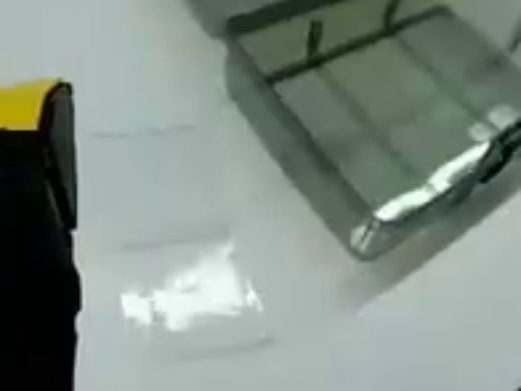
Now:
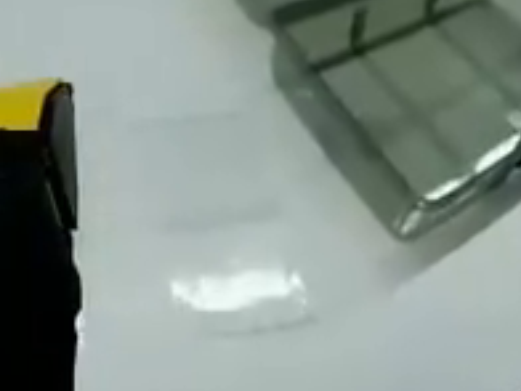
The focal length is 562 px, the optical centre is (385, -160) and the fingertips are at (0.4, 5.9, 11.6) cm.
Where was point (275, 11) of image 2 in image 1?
[229, 21]
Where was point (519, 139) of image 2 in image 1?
[483, 153]
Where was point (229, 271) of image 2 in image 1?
[185, 290]
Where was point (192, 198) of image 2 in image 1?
[145, 214]
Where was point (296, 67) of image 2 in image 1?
[250, 79]
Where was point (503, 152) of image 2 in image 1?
[466, 166]
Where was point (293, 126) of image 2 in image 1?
[249, 140]
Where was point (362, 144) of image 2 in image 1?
[318, 160]
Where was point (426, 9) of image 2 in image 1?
[385, 19]
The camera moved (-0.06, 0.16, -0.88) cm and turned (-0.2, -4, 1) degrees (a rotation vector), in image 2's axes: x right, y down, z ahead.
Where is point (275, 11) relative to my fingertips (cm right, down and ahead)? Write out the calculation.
Same point in image 1: (229, 21)
Lens distortion: too large to triangulate
Depth ≈ 24.8 cm
Right of the camera ≈ -5.1 cm
Down from the camera ≈ 7.9 cm
From the fingertips = (right, down, depth) - fingertips = (-5.1, 7.9, 24.8) - (0.4, 5.9, 11.6) = (-5.5, 2.0, 13.2) cm
Between the fingers? no
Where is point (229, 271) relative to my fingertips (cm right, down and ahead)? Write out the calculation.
Same point in image 1: (185, 290)
Lens distortion: too large to triangulate
Depth ≈ 16.2 cm
Right of the camera ≈ -6.0 cm
Down from the camera ≈ 16.5 cm
From the fingertips = (right, down, depth) - fingertips = (-6.0, 16.5, 16.2) - (0.4, 5.9, 11.6) = (-6.4, 10.6, 4.6) cm
Between the fingers? no
